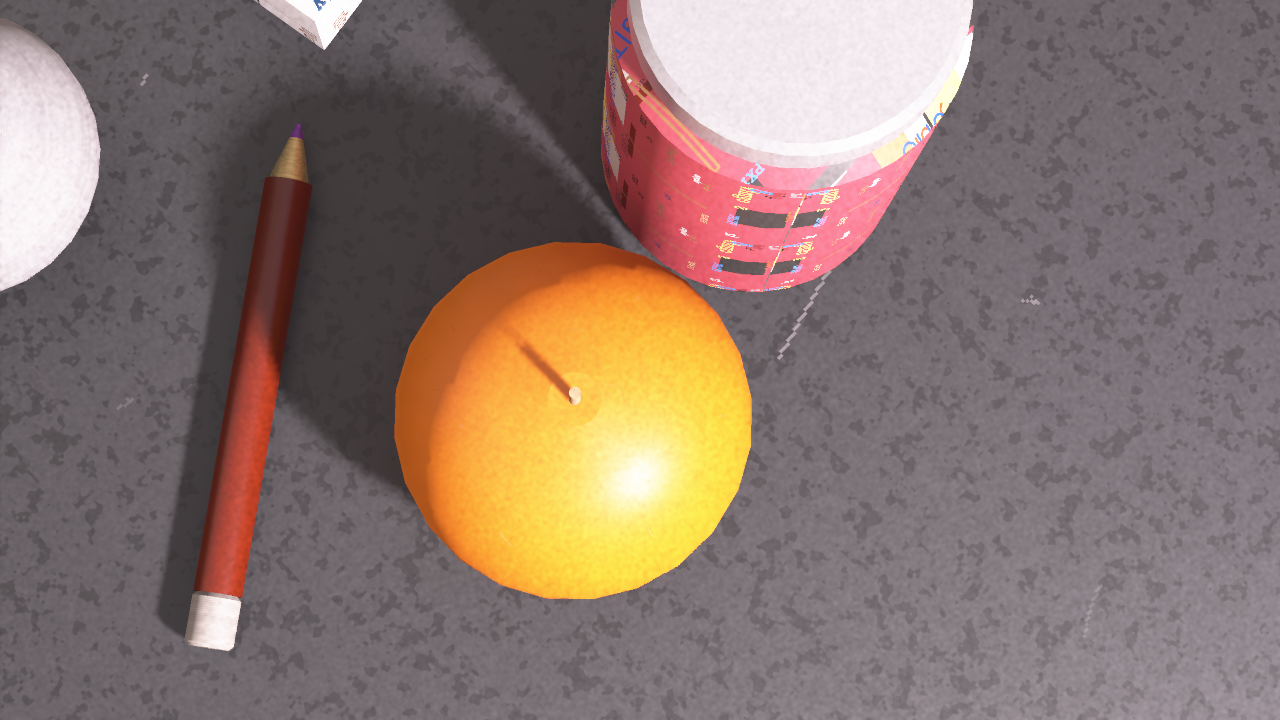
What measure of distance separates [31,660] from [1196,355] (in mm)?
288

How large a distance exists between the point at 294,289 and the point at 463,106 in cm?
6.1

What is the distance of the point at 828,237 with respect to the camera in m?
0.607

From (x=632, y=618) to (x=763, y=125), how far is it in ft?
0.557

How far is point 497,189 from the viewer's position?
2.199ft

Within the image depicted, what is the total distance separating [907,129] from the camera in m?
0.544

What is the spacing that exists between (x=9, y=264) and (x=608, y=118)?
0.454 ft

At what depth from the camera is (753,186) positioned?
546mm

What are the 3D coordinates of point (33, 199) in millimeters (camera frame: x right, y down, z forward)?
(-134, -36, 613)

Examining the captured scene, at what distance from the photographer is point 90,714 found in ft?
2.130

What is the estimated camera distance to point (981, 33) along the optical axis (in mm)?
680

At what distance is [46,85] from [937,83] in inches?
8.22

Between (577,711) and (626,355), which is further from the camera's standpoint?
(577,711)

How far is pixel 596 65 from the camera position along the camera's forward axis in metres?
0.675

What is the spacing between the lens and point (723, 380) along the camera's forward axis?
605mm

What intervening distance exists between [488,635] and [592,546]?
69 mm

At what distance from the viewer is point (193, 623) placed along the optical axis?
0.643 m

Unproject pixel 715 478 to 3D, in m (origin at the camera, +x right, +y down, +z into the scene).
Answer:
(0.016, 0.026, 0.604)

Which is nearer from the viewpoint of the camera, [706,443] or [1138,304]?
[706,443]

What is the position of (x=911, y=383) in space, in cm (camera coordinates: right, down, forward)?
(6.5, 0.6, 66.7)

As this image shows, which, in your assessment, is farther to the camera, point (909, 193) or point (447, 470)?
point (909, 193)
